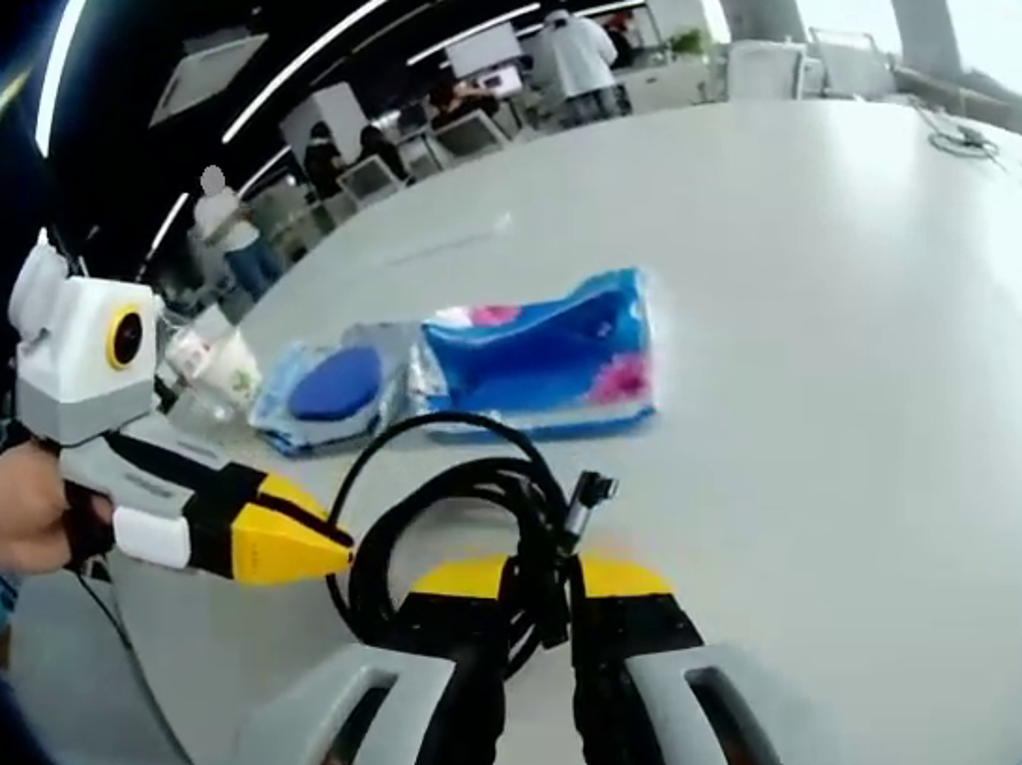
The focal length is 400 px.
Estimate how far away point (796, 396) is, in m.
0.152
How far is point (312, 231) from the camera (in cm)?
384.4
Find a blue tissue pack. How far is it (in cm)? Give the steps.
Position in the image: (550, 368)
Opposite edges: (409, 381), (650, 346)
Size in the image = sqrt((650 - 409)^2 + (381 - 346)^2) = 244 px
Real size: about 13.4 cm
Distance = focal length * real size / size in the image = 400 * 13.4 / 244 = 22.0 cm
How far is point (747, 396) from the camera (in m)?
0.163
